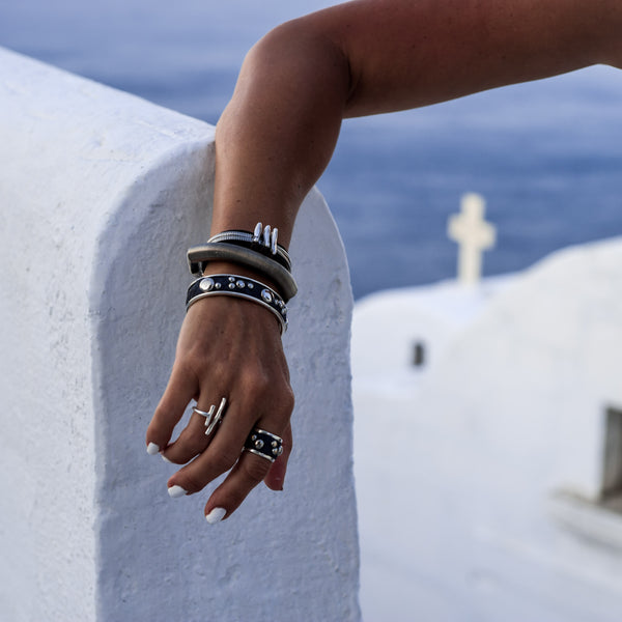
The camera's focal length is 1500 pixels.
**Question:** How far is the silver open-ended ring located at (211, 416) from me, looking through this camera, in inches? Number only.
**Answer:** 36.0

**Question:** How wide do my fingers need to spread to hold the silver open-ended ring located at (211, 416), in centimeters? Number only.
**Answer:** 1.9

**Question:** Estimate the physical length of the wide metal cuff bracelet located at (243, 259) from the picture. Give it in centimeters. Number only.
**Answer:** 7.1

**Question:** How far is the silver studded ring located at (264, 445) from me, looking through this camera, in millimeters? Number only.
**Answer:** 926

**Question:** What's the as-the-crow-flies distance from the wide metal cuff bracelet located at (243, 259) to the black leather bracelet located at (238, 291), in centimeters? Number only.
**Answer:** 2.1

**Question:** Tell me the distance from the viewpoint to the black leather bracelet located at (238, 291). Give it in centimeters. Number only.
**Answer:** 94.6

